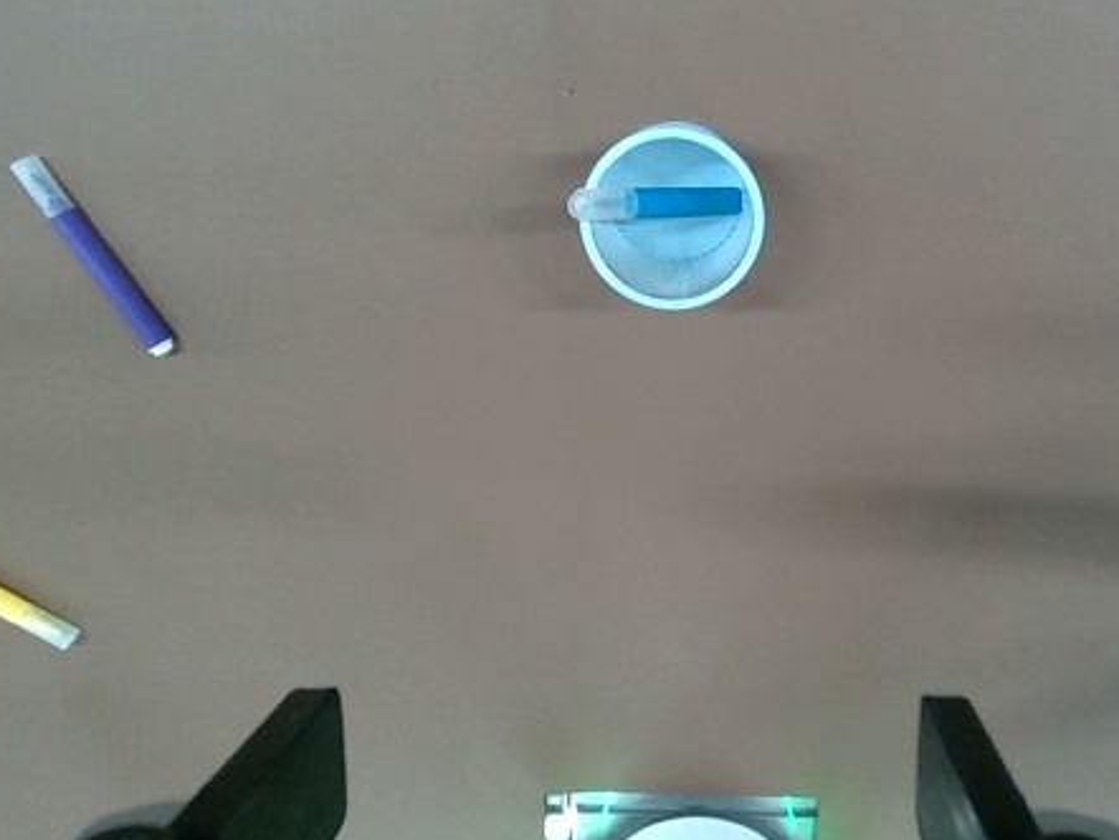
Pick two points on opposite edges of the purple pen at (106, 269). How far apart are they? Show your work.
Actual size ≈ 13.6 cm
Endpoints: (23, 158), (169, 353)
Size in the image = sqrt((169 - 23)^2 + (353 - 158)^2) = 244 px
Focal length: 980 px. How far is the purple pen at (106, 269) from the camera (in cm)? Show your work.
Distance = focal length * actual size / size in the image = 980 * 13.6 / 244 = 54.6 cm
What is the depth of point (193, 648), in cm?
66.6
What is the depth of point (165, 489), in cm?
63.0
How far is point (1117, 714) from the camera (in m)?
0.677
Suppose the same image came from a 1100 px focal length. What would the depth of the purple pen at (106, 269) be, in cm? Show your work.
Distance = focal length * actual size / size in the image = 1100 * 13.6 / 244 = 61.3 cm
